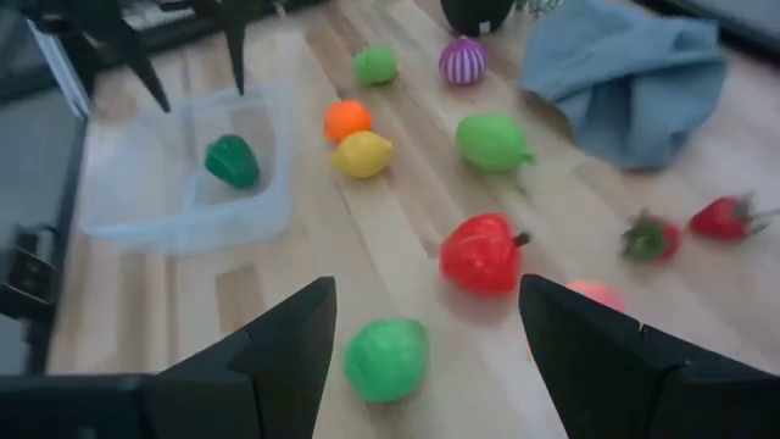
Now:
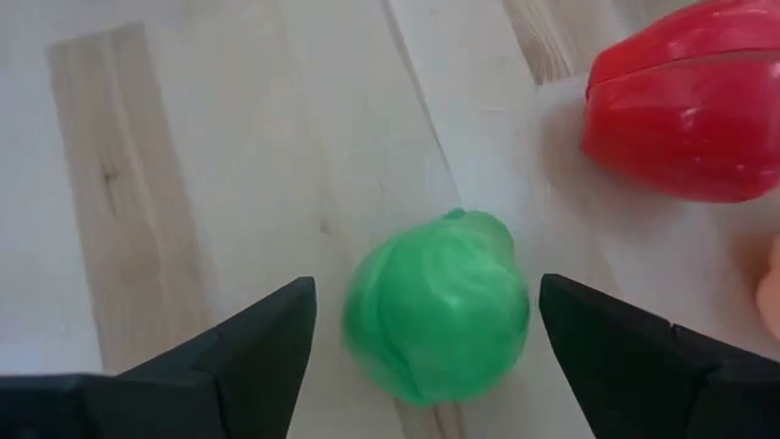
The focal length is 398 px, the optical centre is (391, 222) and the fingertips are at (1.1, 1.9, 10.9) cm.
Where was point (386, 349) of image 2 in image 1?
[359, 370]
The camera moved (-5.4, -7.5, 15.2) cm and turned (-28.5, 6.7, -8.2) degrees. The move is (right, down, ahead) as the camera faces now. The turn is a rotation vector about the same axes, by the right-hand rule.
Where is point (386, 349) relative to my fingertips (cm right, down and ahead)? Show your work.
In image 1: (359, 370)
Lens distortion: small
Without the rotation = (359, 370) rotated by (28.5, -6.7, 8.2) degrees = (307, 157)
Disparity in y = 157 - 349 = -192 px
Pixels from centre = 157 - 222 = -65 px
Depth = (focal length × move down - pixels from centre × move ahead) / disparity = (398 × (-7.5) - (-65) × 15.2) / (-192) = (-2985 - (-988)) / (-192) = -1997 / (-192) = 10.4 cm
Right of the camera = (x - centre x) × depth / focal length = (386 - 391) × 10.4 / 398 = -0.1 cm
Down from the camera = (y - centre y) × depth / focal length = (349 - 222) × 10.4 / 398 = 3.3 cm
From the fingertips = (right, down, depth) - fingertips = (-0.1, 3.3, 10.4) - (1.1, 1.9, 10.9) = (-1.2, 1.4, -0.5) cm
Between the fingers? maybe
